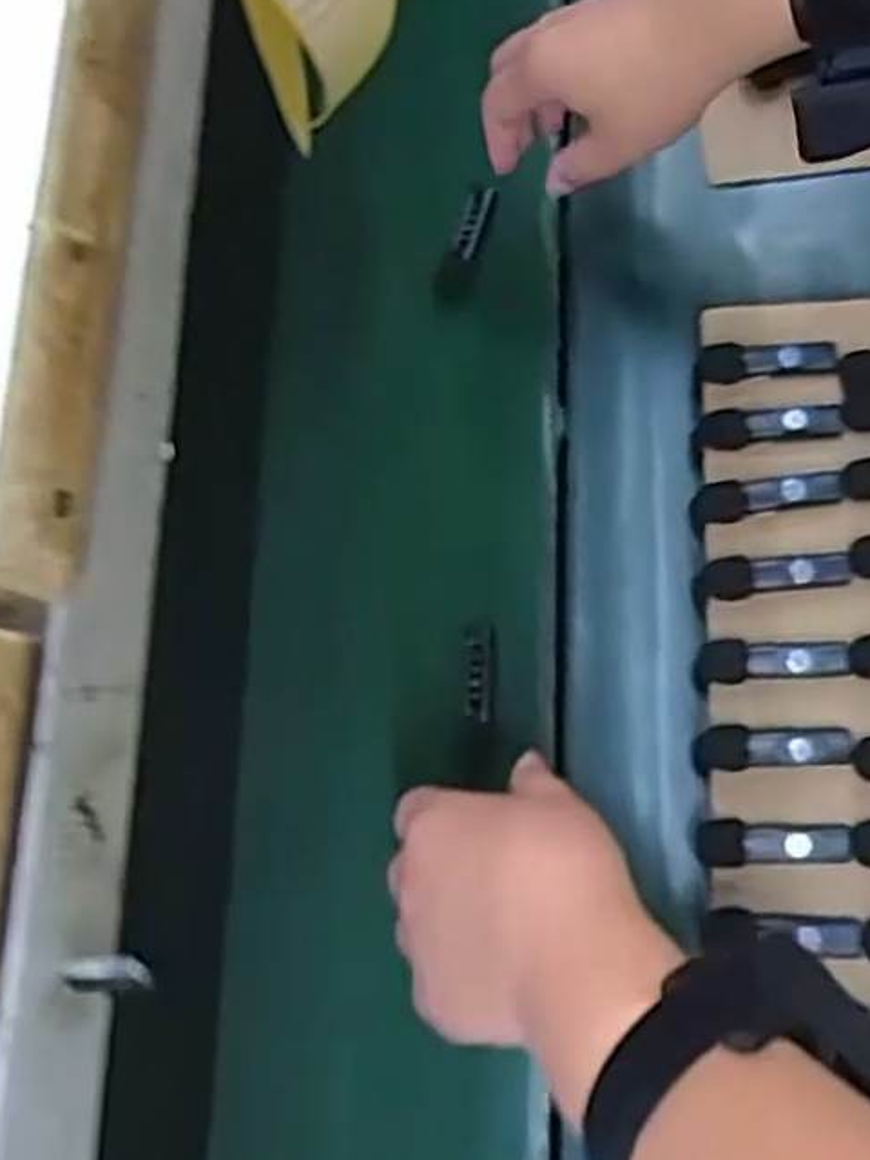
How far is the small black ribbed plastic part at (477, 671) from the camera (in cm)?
57.3
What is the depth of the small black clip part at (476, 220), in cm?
64.6
